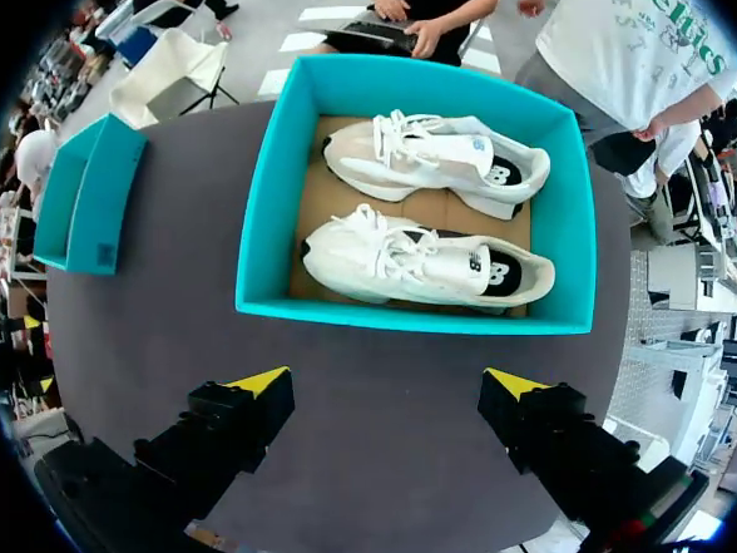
Question: Depth of the point at x=448, y=87 from the viewer? [cm]
Answer: approximately 26.1 cm

Question: Please identify which of the point at x=233, y=330 and the teal cardboard shoebox @ x=256, y=206 is nearest the camera.
Answer: the teal cardboard shoebox @ x=256, y=206

Question: Check: the point at x=263, y=240 nearer than 20 cm to camera? Reply YES or NO.
Answer: NO

Question: Say how far the teal cardboard shoebox @ x=256, y=206 is from the point at x=454, y=193. [cm]
Answer: approximately 27.0 cm

